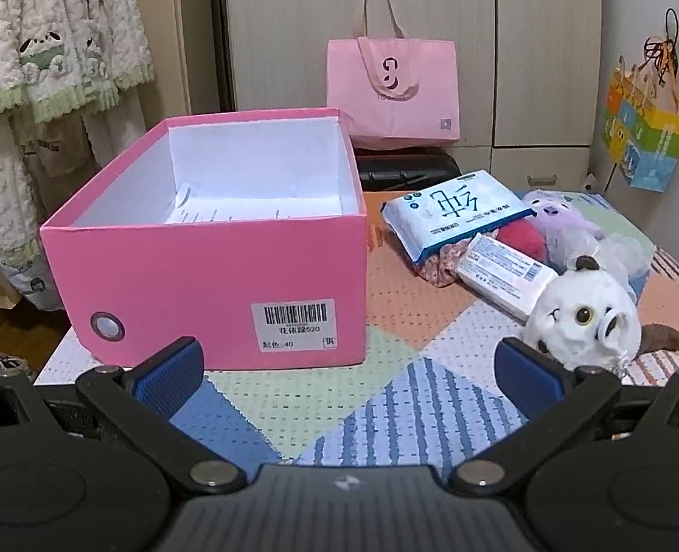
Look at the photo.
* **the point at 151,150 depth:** 43.0 cm
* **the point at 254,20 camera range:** 99.0 cm
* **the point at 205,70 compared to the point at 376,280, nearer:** the point at 376,280
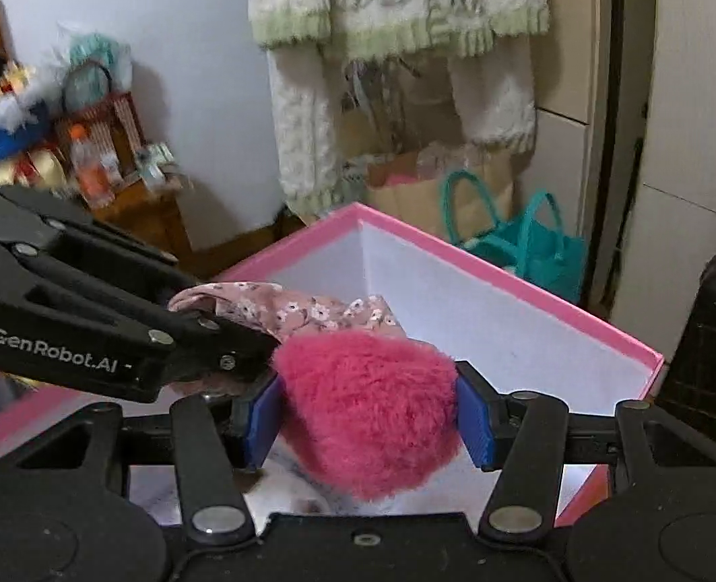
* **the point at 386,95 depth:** 134.2 cm
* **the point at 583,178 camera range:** 102.3 cm
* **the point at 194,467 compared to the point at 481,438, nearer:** the point at 194,467
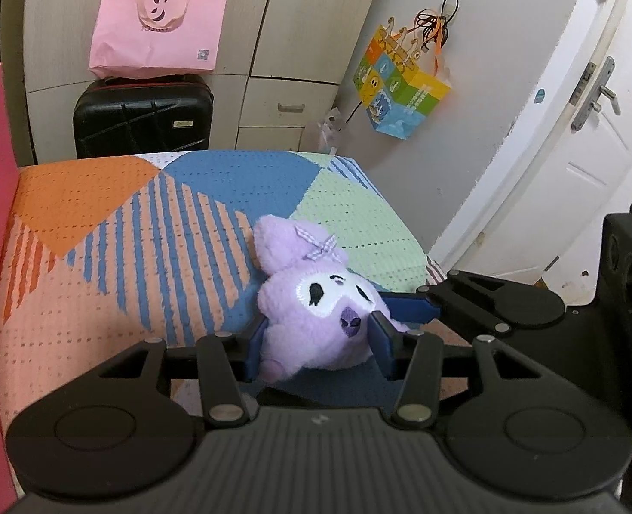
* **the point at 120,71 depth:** 54.3 cm
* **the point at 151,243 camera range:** 19.9 cm
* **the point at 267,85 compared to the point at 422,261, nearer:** the point at 422,261
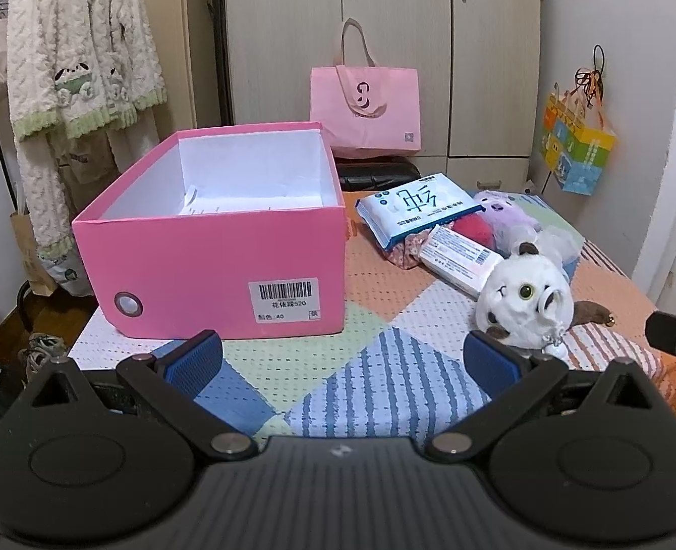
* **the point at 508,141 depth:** 118.1 cm
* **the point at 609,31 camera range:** 64.9 cm
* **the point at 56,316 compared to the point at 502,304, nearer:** the point at 502,304
